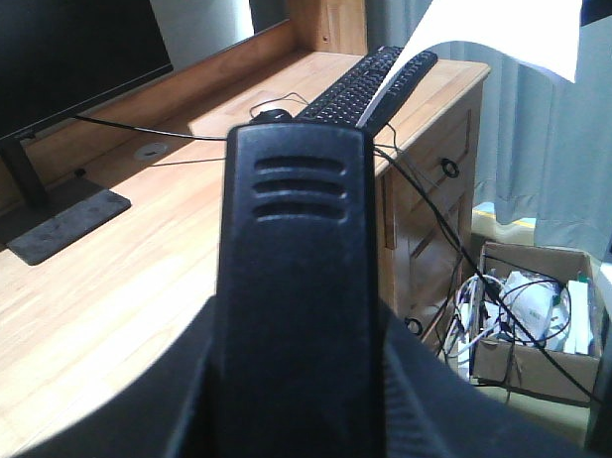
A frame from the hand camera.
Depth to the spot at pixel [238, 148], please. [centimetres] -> Depth: 10.2 centimetres.
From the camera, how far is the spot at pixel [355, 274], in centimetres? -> I'd estimate 9.8 centimetres.
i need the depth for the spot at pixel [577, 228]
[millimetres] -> I'd say 1467 millimetres.
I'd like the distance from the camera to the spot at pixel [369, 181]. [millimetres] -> Roughly 103 millimetres.
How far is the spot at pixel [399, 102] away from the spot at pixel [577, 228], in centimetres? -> I get 88.6 centimetres.
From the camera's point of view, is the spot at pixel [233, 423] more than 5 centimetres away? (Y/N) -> Y
